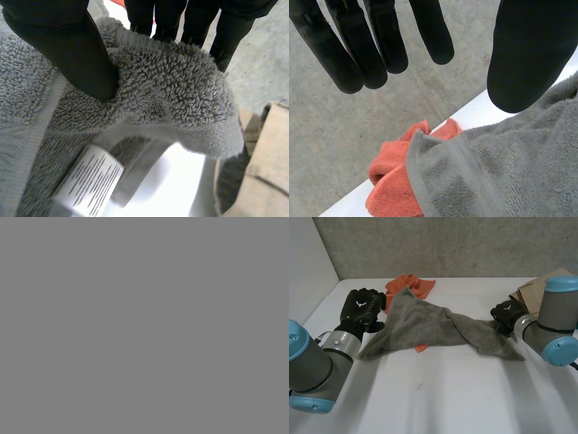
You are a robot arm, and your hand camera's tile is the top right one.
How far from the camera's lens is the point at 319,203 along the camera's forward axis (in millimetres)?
611

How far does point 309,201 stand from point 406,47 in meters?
0.461

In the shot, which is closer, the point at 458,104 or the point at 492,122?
the point at 492,122

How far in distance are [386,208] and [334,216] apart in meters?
0.263

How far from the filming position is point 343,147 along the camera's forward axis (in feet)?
2.057

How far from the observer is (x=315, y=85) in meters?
0.597

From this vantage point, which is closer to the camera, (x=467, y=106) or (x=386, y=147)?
(x=386, y=147)

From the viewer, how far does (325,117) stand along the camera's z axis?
1.996ft

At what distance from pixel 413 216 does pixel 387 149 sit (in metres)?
0.168

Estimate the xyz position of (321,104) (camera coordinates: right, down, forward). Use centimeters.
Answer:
(-27.6, -1.1, 60.4)

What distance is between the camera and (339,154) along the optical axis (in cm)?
62.4

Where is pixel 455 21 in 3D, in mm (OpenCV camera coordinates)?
(61, -249, 721)

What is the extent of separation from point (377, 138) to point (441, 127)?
17.2 cm

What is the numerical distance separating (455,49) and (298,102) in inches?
17.43

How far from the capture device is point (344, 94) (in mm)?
622

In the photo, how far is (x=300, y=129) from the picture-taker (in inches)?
23.22

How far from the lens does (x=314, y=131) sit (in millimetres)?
601

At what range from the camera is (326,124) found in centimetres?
61.0

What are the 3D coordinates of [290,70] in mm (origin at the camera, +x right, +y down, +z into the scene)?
(-344, -91, 577)

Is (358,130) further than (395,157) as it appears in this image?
Yes

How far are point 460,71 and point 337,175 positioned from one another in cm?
43.5
